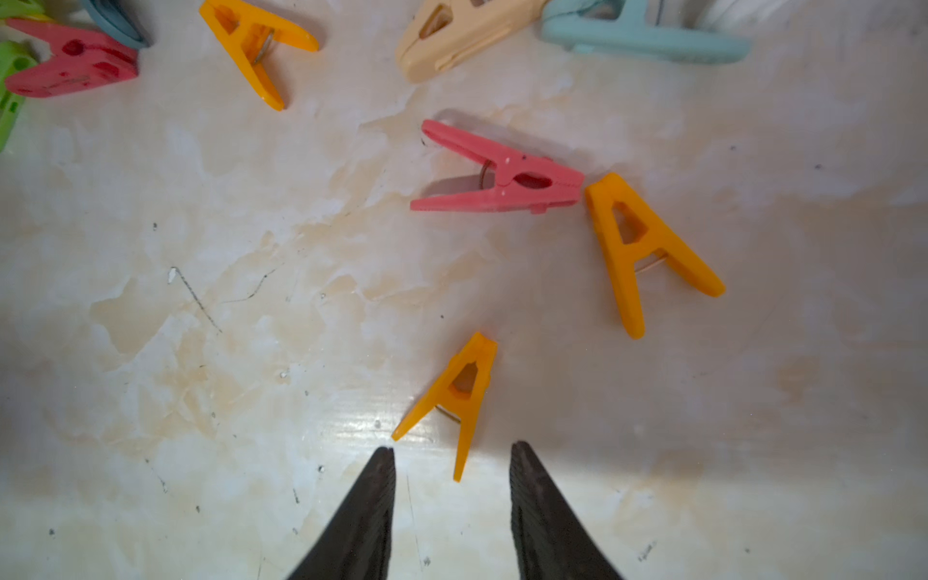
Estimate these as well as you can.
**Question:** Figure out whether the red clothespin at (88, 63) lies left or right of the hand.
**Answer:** In this image, the red clothespin at (88, 63) sits on the gripper's left.

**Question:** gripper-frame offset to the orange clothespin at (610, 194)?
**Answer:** The fingertips will meet the orange clothespin at (610, 194) after a gripper-frame move of 50 millimetres to the right, 64 millimetres up and 46 millimetres forward.

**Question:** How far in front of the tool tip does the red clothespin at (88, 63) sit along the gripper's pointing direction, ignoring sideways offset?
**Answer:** The gripper's remaining advance to be level with the red clothespin at (88, 63) is 93 millimetres.

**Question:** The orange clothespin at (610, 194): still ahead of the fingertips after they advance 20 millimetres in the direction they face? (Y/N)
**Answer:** Y

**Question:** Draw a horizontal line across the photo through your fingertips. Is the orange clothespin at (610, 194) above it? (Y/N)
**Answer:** Y.

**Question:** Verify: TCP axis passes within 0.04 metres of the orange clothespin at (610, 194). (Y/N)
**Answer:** N

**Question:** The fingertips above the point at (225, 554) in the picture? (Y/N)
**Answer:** Y.

